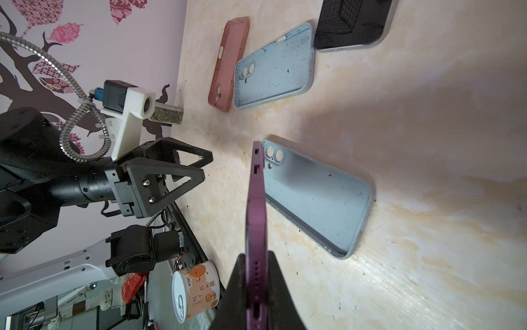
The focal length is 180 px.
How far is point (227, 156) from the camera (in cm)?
34.4
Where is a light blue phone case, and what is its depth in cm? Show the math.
Location: (324, 198)
Endpoints: (296, 225), (321, 163)
Span in pixels = sqrt((321 - 296)^2 + (225 - 163)^2) = 67 px
Real span: about 7.3 cm
Distance = focal length * real span / span in pixels = 180 * 7.3 / 67 = 19.6 cm
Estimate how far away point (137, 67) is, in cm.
58.8
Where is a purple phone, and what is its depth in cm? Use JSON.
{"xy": [257, 271], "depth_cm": 6.7}
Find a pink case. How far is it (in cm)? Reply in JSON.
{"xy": [237, 26], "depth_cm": 33.2}
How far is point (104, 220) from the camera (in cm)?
64.4
